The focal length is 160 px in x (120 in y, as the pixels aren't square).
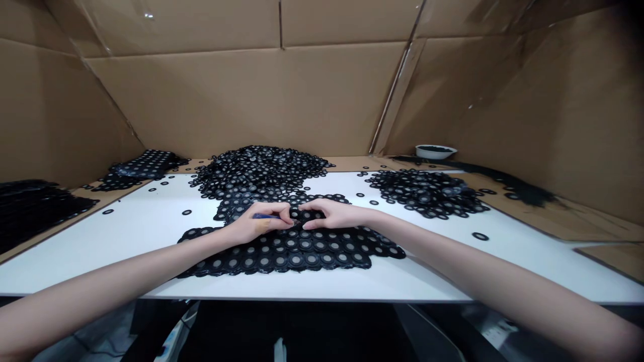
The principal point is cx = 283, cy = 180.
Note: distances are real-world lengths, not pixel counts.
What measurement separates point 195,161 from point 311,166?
0.486 m

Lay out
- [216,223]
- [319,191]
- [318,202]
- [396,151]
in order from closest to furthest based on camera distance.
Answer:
[318,202]
[216,223]
[319,191]
[396,151]

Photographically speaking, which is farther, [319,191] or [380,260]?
[319,191]

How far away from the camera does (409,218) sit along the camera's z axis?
1.020 feet

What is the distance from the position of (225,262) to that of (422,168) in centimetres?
65.5

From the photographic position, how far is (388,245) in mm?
252

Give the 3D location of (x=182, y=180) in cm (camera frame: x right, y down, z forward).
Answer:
(-32.6, 0.2, 50.6)

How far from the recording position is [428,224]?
294 mm

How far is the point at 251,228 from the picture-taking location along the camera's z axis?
218 millimetres

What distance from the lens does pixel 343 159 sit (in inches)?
25.40

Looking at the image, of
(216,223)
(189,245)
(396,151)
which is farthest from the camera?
(396,151)

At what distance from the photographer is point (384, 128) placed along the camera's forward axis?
1.902 feet

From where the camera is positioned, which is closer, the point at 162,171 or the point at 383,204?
the point at 383,204

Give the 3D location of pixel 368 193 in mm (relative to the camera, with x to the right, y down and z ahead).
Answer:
(214, 46, 397)

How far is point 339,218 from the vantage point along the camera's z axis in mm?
237

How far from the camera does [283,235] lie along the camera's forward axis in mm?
267

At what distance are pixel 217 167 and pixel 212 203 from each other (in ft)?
0.561

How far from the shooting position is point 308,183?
456mm

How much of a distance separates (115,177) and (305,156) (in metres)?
0.628

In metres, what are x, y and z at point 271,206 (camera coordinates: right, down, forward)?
(-0.019, 0.053, 0.239)

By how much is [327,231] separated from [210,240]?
0.602 feet

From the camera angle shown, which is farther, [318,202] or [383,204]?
[383,204]

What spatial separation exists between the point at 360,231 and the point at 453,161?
585mm
